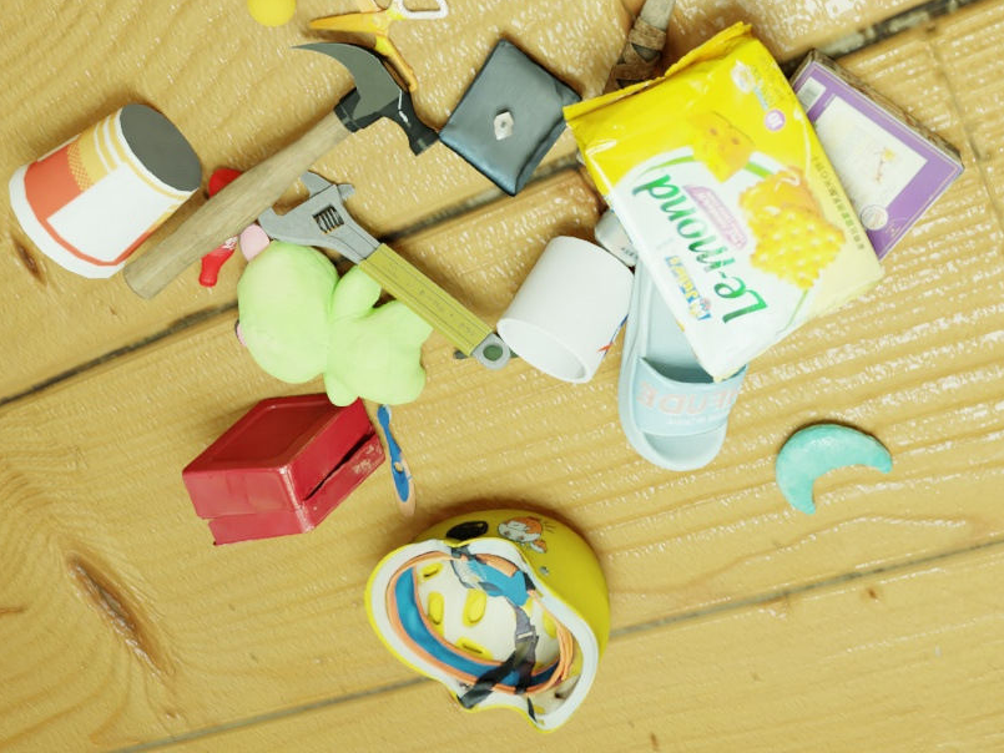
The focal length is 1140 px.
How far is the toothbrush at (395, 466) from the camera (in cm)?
115.8
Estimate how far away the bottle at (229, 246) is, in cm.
107.1
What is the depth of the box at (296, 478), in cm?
109.5
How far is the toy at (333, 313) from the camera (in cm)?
105.7
